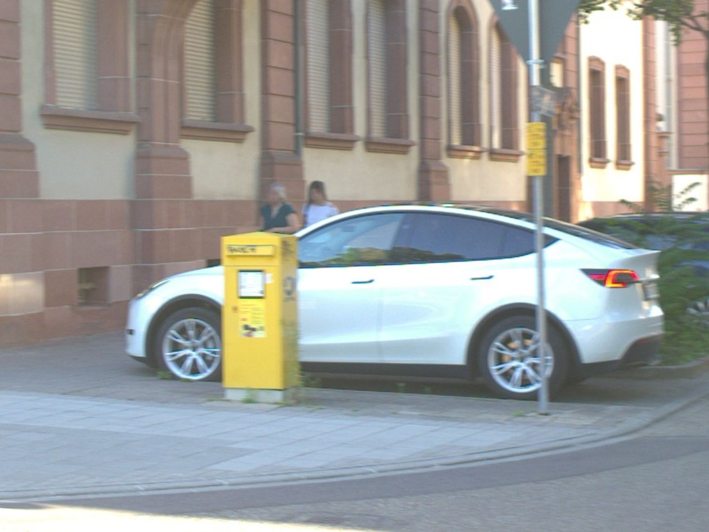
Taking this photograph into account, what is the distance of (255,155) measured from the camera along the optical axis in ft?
85.7

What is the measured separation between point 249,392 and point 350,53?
589 inches

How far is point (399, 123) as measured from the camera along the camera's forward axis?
32319 millimetres

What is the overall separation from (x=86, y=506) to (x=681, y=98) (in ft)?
176

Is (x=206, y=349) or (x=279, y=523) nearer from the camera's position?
(x=279, y=523)

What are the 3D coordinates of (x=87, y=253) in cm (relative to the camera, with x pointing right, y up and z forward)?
(-289, 14, 2148)

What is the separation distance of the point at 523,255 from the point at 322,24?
1274cm

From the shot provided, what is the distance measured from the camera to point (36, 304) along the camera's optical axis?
2007 centimetres

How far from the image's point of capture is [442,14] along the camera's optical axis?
109ft

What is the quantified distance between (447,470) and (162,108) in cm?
1189

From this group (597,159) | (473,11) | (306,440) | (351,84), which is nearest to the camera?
(306,440)

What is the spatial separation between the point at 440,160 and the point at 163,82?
35.5ft

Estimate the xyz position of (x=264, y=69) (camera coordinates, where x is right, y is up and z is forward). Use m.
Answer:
(-1.20, 2.60, 26.33)

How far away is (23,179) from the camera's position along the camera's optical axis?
1983 cm

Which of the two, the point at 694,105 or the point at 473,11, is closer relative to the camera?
the point at 473,11

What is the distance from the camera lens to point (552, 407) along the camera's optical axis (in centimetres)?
1561

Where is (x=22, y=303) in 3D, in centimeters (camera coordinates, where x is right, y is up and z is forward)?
(-332, -38, 1979)

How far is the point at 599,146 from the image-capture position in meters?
44.5

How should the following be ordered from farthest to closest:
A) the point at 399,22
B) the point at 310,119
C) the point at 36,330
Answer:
1. the point at 399,22
2. the point at 310,119
3. the point at 36,330

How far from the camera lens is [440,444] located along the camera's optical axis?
1311 cm

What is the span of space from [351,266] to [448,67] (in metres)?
17.2

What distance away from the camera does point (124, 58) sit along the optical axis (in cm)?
2273

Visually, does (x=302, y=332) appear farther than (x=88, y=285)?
No
